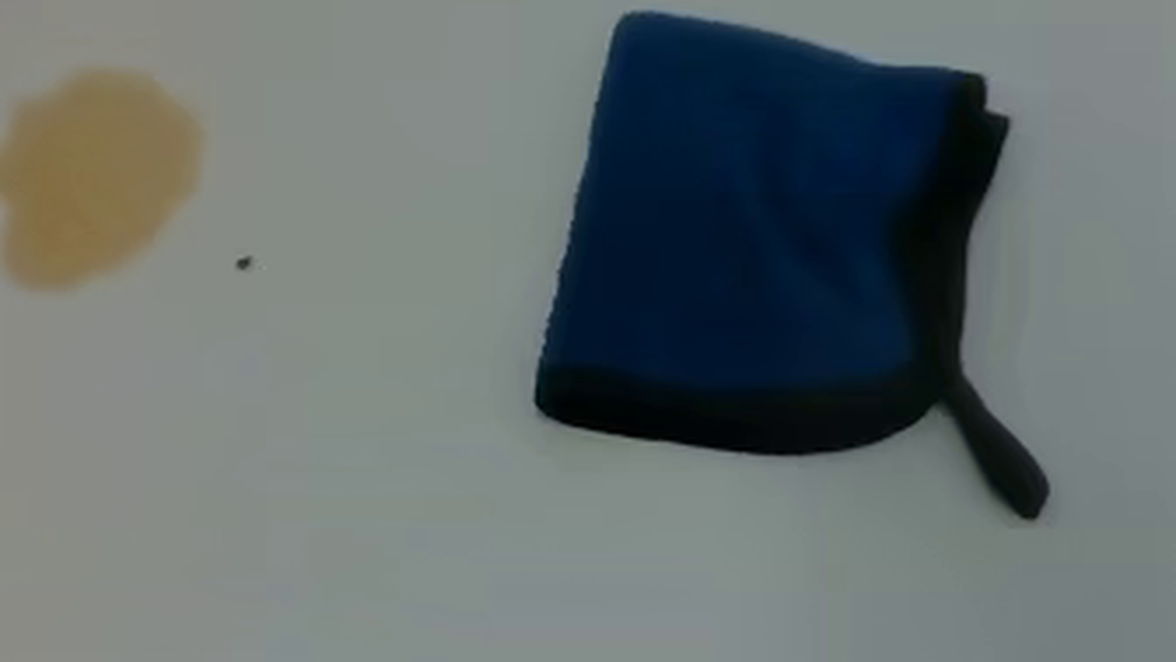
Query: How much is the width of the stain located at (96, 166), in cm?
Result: 5.5 centimetres.
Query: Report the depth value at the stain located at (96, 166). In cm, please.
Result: 57.7 centimetres.
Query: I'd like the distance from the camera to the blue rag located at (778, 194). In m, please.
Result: 0.560 metres.
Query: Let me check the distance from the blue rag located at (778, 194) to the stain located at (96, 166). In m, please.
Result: 0.185 metres.
